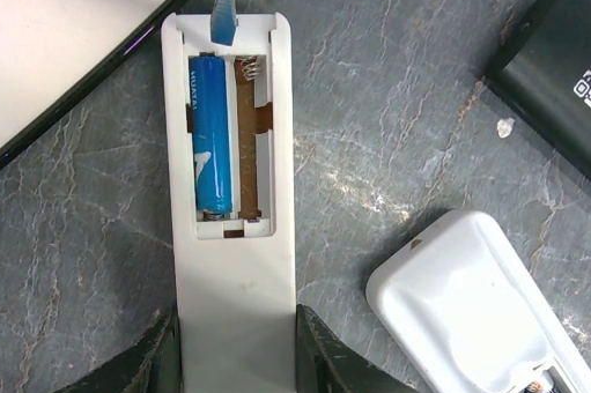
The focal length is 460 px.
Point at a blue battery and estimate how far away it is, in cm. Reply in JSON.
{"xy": [211, 136], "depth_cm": 12.4}
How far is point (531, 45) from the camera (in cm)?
13.8
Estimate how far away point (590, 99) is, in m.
0.14
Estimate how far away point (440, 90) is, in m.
0.15
